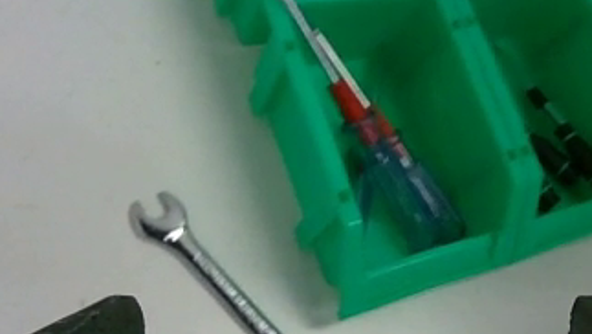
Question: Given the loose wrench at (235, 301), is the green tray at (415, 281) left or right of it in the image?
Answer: right

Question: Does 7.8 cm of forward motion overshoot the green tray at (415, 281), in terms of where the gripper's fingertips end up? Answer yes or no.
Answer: no

